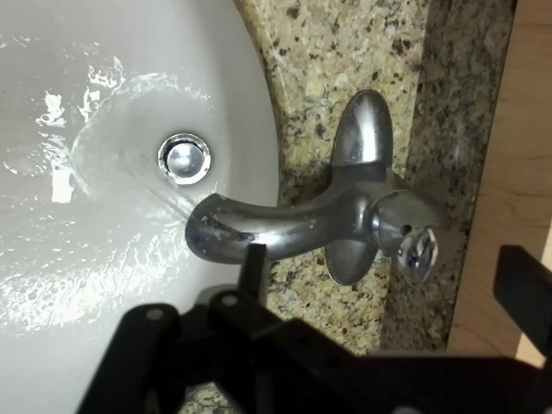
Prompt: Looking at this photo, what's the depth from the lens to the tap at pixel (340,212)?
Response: approx. 26.6cm

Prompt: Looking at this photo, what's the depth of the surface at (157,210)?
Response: approx. 44.1cm

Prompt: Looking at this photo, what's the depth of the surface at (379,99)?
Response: approx. 31.3cm

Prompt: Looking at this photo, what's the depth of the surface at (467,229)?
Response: approx. 28.8cm

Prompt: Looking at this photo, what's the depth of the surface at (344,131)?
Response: approx. 31.2cm

